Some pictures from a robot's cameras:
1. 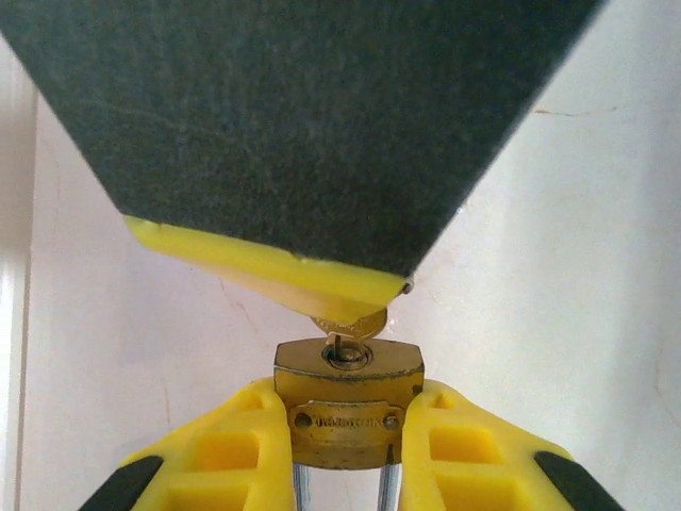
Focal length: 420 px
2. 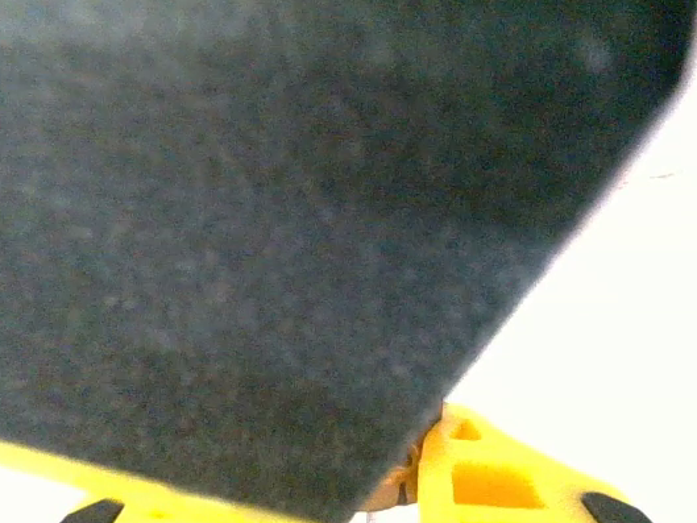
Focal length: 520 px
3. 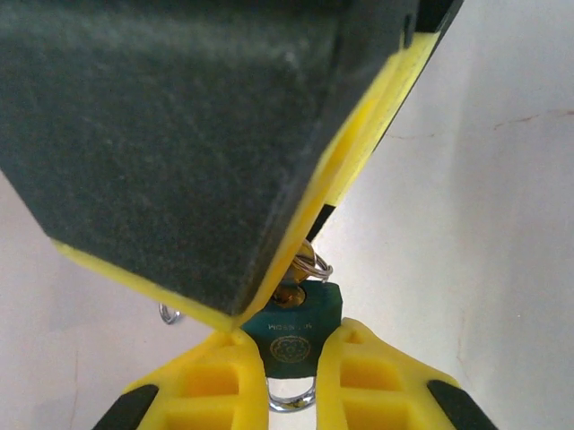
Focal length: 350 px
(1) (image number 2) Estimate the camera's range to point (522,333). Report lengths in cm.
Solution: 14.7
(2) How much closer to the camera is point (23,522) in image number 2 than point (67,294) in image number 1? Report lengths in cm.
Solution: 17.4
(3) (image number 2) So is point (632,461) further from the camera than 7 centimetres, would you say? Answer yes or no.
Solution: Yes.
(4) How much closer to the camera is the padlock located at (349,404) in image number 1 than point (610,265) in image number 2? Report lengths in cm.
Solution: 6.1
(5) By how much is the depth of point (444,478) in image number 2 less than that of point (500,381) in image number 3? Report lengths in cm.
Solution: 6.4
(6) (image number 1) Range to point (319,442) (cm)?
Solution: 7.0
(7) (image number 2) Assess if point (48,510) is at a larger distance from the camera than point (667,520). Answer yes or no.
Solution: Yes.
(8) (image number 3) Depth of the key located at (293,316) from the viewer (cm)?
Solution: 7.7
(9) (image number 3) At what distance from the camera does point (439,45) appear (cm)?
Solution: 15.6
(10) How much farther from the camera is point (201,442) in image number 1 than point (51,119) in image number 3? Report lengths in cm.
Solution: 2.9
